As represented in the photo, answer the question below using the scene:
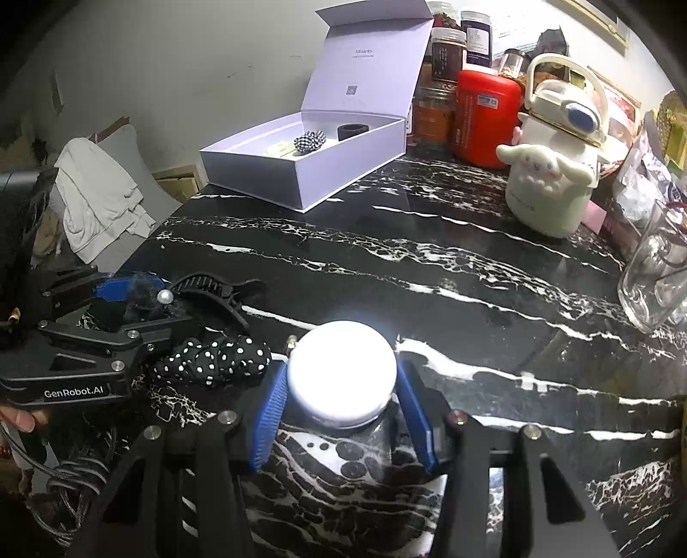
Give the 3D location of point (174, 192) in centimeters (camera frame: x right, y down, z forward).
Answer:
(-68.4, -43.0, 86.4)

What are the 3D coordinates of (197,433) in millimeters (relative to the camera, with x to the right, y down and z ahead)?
(-44, 42, 64)

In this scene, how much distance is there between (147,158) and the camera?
31.59 inches

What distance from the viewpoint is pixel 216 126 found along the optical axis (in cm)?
64.0

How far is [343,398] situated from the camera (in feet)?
0.335

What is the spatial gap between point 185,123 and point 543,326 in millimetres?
1048

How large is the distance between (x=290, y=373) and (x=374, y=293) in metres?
0.093

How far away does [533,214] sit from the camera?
0.654 ft

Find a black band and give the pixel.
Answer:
[353,130]

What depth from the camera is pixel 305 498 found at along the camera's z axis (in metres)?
0.101

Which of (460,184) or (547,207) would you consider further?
(460,184)

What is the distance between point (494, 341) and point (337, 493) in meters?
0.130

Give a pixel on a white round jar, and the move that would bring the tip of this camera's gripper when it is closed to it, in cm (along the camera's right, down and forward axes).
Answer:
[342,378], offset (0.0, -0.3, -2.3)

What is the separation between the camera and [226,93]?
21.40 inches

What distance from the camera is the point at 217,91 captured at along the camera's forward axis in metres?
0.540

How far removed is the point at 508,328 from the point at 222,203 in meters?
0.334

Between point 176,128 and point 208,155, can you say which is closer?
point 208,155

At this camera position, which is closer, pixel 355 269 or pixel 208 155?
pixel 355 269

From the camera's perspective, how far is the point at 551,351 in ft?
0.449

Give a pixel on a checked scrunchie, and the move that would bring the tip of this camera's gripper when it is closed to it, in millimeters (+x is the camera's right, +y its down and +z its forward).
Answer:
[310,142], offset (-48, -276, 229)
